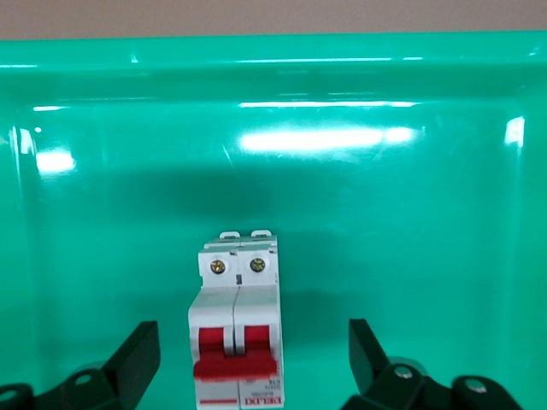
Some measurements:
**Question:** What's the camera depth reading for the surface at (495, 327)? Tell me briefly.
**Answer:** About 19.5 cm from the camera.

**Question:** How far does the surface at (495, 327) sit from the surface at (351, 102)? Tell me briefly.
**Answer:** ~15.8 cm

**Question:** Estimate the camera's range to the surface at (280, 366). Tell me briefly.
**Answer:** Looks like 13.5 cm.

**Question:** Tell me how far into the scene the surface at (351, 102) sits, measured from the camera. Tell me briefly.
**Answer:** Roughly 17.9 cm from the viewpoint.

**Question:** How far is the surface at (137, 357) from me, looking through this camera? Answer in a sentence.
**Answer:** The depth is 12.7 cm.

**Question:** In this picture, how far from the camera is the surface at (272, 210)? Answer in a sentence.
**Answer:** The camera is 18.8 cm from the surface at (272, 210).

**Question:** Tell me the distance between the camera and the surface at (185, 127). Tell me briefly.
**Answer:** Maybe 18.2 cm.

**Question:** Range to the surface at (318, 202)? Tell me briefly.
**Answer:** Somewhere near 18.7 cm.

